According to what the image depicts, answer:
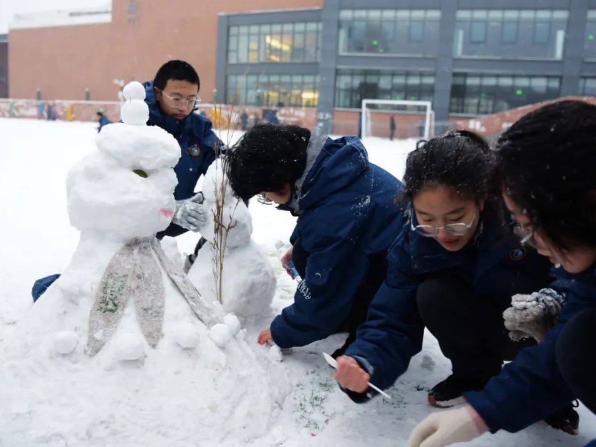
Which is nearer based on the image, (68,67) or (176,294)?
(176,294)

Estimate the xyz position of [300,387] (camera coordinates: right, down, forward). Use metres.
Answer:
(0.01, 0.68, 2.11)

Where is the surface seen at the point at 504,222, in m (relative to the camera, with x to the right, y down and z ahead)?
(0.70, 0.00, 1.74)

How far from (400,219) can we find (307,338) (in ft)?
2.14

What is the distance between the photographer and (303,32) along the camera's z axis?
87.4ft

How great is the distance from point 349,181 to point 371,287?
544mm

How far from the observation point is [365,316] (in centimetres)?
247

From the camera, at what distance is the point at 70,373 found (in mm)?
1605

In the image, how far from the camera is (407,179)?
1733 mm

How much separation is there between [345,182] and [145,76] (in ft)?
103

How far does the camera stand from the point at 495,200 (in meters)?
1.57

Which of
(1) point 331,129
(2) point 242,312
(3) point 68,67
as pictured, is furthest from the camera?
(3) point 68,67

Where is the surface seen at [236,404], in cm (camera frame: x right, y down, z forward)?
(-21, 62, 174)

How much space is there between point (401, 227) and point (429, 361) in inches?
28.0

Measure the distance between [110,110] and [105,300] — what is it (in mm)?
27454

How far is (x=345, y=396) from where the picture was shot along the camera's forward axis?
2069 millimetres

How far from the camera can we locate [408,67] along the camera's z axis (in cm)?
2405

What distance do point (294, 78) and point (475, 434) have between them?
26772 millimetres

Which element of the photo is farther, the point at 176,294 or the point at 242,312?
the point at 242,312

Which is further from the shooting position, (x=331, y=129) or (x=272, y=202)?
(x=331, y=129)

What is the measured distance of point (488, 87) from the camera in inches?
924

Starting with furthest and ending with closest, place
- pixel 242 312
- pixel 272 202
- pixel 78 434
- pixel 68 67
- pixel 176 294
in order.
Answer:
pixel 68 67 > pixel 242 312 > pixel 272 202 > pixel 176 294 > pixel 78 434

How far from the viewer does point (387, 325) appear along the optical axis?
1891 mm
